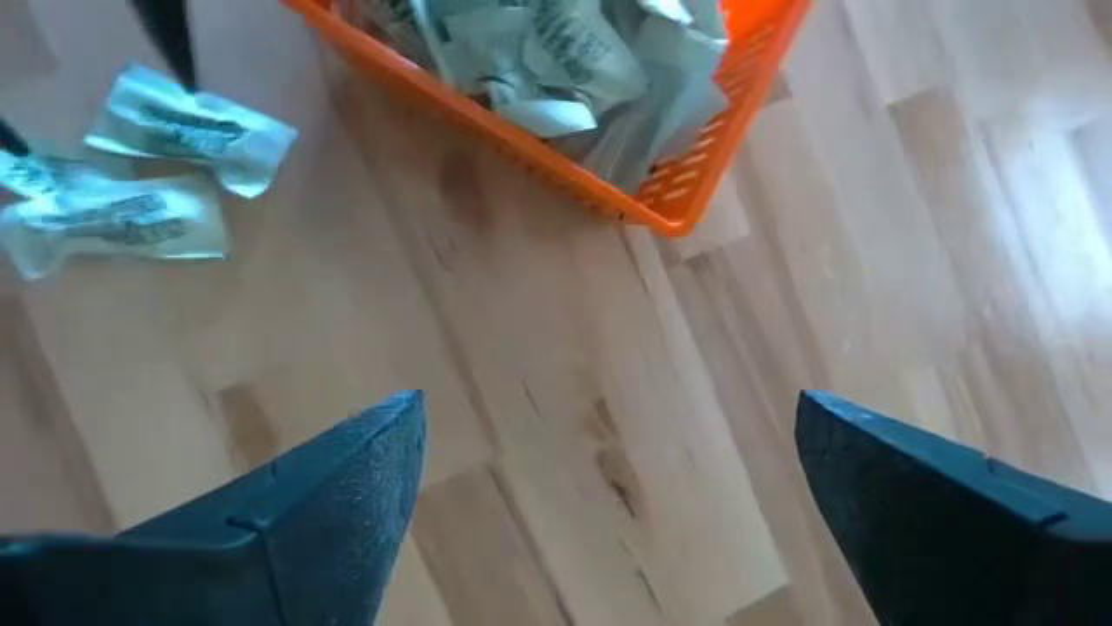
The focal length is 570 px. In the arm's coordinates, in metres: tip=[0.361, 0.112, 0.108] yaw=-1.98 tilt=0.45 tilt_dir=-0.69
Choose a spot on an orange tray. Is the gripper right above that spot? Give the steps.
Orange tray: at (681, 179)
Where the gripper would land: (552, 384)
Offset right in the image ≈ 0.040 m
Offset up in the image ≈ 0.072 m
Image right, in the arm's axes = (cos(yaw), sin(yaw)) = (cos(-1.98), sin(-1.98)) = (-0.398, -0.917)
Image up, in the arm's axes = (-sin(yaw), cos(yaw)) = (0.917, -0.398)
Move = offset right · image right + offset up · image up = 0.040 · (-0.398, -0.917) + 0.072 · (0.917, -0.398) = (0.050, -0.065) m
Goal = tip + move = (0.361, 0.112) + (0.050, -0.065) = (0.411, 0.047) m
Distance to move = √(0.050² + (-0.065)²) = 0.082 m
Lined up (within 0.02 m)? 0.082 ≥ 0.02, so no
